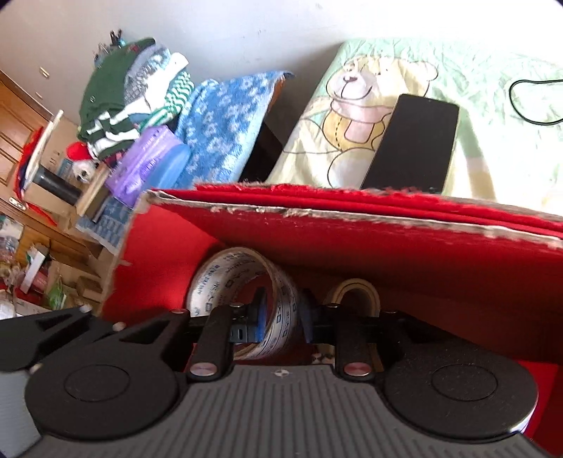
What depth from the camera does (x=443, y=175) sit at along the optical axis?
20.1 cm

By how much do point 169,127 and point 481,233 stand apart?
0.569m

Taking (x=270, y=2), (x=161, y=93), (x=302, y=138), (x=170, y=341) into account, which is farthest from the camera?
(x=161, y=93)

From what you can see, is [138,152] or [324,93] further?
[138,152]

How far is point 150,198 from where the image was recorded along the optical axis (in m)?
0.156

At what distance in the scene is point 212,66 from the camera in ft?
1.852

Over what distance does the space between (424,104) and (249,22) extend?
0.394 metres

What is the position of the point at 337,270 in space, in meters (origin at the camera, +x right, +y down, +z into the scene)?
(0.040, 0.030, 0.185)

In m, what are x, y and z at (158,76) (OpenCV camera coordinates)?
(-0.255, -0.310, 0.427)

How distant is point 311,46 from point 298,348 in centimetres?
50.4

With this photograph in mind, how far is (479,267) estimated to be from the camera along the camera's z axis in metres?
0.093

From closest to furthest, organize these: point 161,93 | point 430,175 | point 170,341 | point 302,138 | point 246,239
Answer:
1. point 170,341
2. point 246,239
3. point 430,175
4. point 302,138
5. point 161,93

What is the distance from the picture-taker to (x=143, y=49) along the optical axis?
39.5cm

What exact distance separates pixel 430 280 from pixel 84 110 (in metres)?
0.655

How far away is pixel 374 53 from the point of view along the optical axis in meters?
0.322

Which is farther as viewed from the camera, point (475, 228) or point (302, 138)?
point (302, 138)

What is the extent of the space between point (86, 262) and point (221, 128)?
89.66 inches

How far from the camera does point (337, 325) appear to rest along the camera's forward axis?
8.1 centimetres

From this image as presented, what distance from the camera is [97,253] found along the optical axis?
3.305 ft

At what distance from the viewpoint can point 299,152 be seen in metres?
0.296

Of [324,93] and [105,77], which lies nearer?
[324,93]

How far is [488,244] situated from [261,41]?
0.558 meters

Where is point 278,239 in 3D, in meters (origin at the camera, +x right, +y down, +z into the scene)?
(-0.002, 0.006, 0.153)
